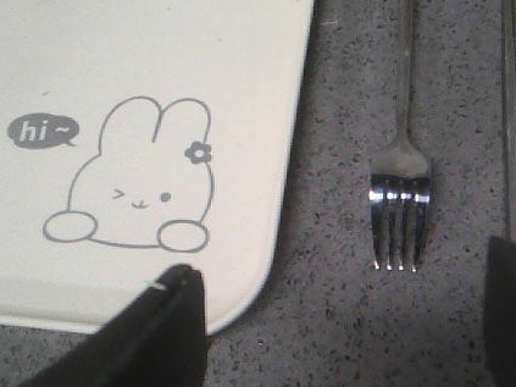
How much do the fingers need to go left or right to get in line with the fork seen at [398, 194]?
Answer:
0.021 meters right.
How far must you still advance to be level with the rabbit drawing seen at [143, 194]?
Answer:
Approx. 0.128 meters.
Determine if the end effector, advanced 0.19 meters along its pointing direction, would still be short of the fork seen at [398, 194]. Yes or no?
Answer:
No.
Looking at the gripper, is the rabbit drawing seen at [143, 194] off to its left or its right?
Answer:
Left.
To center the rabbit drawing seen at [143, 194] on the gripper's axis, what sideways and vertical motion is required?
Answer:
0.084 meters left, 0.039 meters down.
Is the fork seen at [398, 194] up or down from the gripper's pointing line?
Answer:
Down.
